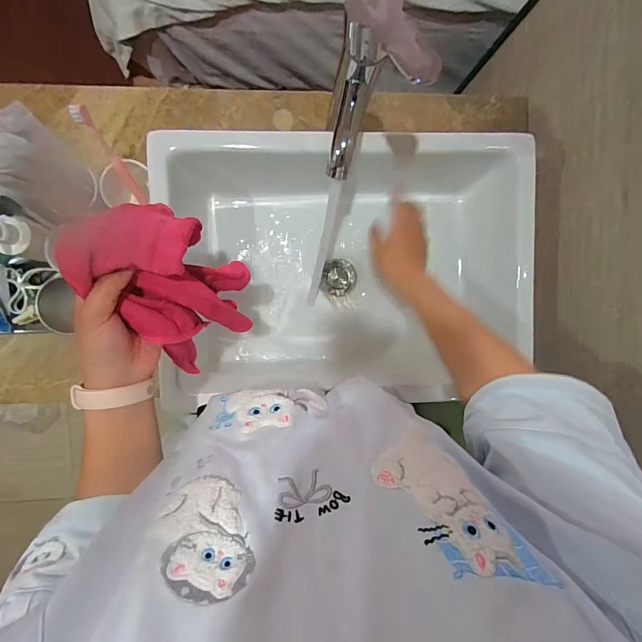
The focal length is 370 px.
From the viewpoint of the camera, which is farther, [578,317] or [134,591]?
[578,317]

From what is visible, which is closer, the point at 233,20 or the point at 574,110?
the point at 574,110

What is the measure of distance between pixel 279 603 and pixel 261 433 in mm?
116

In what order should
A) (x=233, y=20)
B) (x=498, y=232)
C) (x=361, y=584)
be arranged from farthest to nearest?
(x=233, y=20) > (x=498, y=232) > (x=361, y=584)

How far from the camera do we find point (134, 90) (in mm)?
588

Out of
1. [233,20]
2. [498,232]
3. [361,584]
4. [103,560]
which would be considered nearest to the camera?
[361,584]

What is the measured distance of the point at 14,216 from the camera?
462mm

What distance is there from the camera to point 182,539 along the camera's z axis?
0.627 ft

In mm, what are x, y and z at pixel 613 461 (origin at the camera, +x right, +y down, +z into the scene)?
(199, 96, 252)

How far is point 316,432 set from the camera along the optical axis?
0.267 m

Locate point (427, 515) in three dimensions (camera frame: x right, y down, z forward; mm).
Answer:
(55, 101, 189)

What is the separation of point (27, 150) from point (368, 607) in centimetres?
51.6

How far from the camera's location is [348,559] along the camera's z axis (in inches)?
7.18

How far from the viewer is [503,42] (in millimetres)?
736

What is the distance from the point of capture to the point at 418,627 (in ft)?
0.505

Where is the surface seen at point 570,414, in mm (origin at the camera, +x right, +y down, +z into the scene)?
(189, 71, 282)

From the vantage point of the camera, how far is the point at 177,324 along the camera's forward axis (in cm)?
33.3

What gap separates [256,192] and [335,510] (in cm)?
49.1

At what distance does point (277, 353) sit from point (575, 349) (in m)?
0.453

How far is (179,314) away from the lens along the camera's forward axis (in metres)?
0.337

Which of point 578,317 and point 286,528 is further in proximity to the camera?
point 578,317

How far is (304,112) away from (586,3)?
42.0cm
